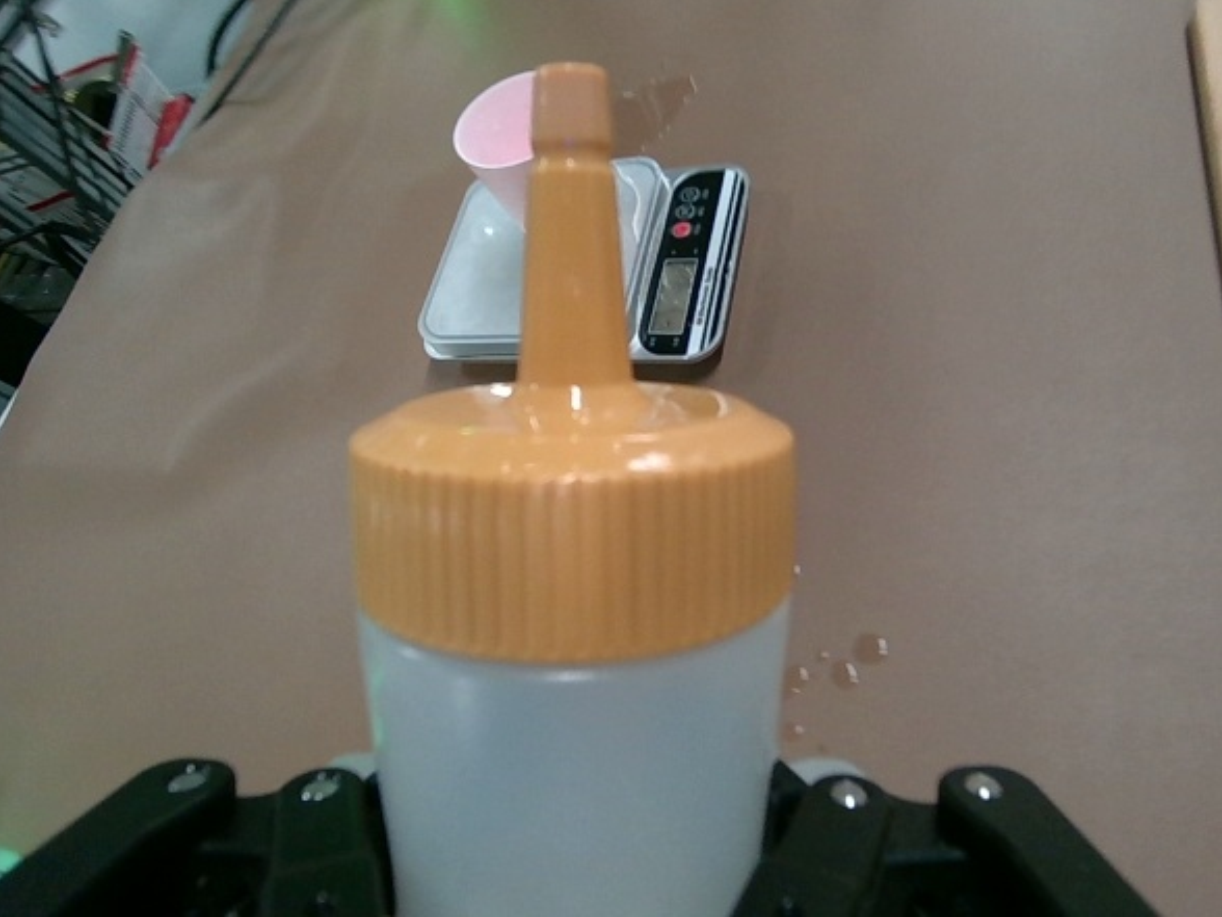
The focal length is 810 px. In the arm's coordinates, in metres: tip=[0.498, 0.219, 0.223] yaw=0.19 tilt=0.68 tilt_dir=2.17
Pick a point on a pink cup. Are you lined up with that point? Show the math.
Pink cup: at (495, 129)
Spot straight below the gripper: (608, 714)
Offset right in the image ≈ -0.117 m
Offset up in the image ≈ 0.335 m
Image right, in the arm's axes = (cos(yaw), sin(yaw)) = (cos(0.19), sin(0.19)) = (0.982, 0.189)
Image up, in the arm's axes = (-sin(yaw), cos(yaw)) = (-0.189, 0.982)
Move = offset right × image right + offset up × image up = -0.117 × (0.982, 0.189) + 0.335 × (-0.189, 0.982) = (-0.178, 0.307) m
Target = tip + move = (0.498, 0.219) + (-0.178, 0.307) = (0.320, 0.526) m
Length of the move = √((-0.178)² + 0.307²) = 0.355 m
Lined up (within 0.02 m)? 0.355 ≥ 0.02, so no
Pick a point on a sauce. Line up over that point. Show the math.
Sauce: at (576, 606)
Spot straight below the gripper: (608, 714)
Offset right in the image ≈ 0.027 m (measured parallel to the ground, though from here the point appears left of the landing spot)
Offset up in the image ≈ -0.001 m
Image right, in the arm's axes = (cos(yaw), sin(yaw)) = (cos(0.19), sin(0.19)) = (0.982, 0.189)
Image up, in the arm's axes = (-sin(yaw), cos(yaw)) = (-0.189, 0.982)
Move = offset right × image right + offset up × image up = 0.027 × (0.982, 0.189) + (-0.001) × (-0.189, 0.982) = (0.027, 0.004) m
Target = tip + move = (0.498, 0.219) + (0.027, 0.004) = (0.525, 0.223) m
Length of the move = √(0.027² + 0.004²) = 0.027 m
Already lined up (within 0.02 m)? 0.027 ≥ 0.02, so no
